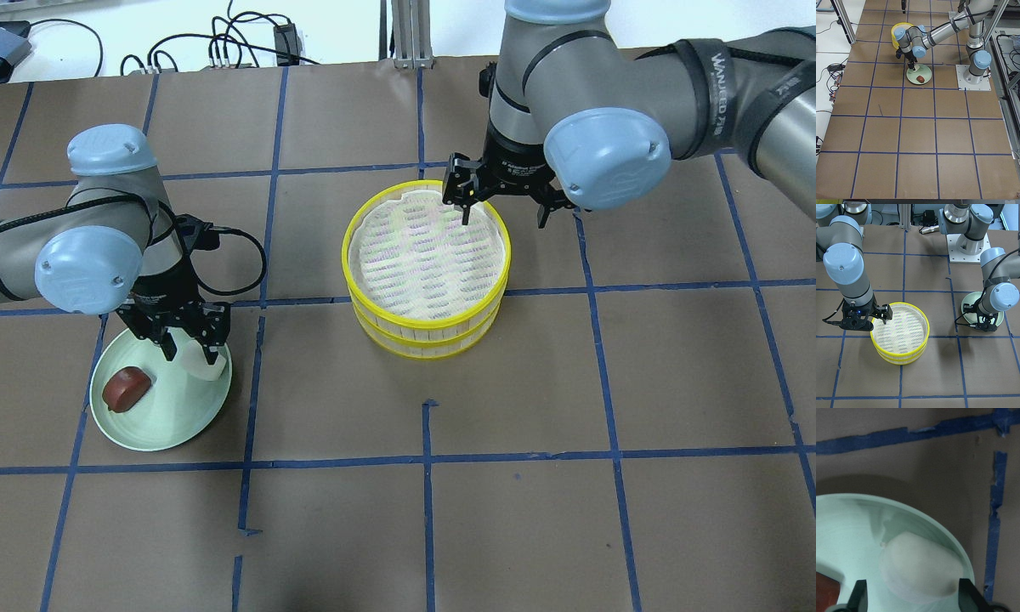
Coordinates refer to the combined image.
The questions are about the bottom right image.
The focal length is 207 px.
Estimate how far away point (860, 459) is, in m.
0.150
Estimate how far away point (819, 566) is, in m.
0.194
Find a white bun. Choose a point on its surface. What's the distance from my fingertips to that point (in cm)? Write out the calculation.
Where the fingertips would meet: pixel (912, 589), depth ≈ 16.0 cm
White bun: pixel (921, 570), depth ≈ 15.6 cm
Forward = object depth - fingertip depth = 15.6 - 16.0 = -0.4 cm
Right of the fingertips ≈ 0.7 cm
Down from the fingertips ≈ -1.6 cm
Straight-line distance = √(forward² + right² + down²) = √((-0.4)² + 0.7² + (-1.6)²) = 1.8 cm
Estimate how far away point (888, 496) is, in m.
0.164
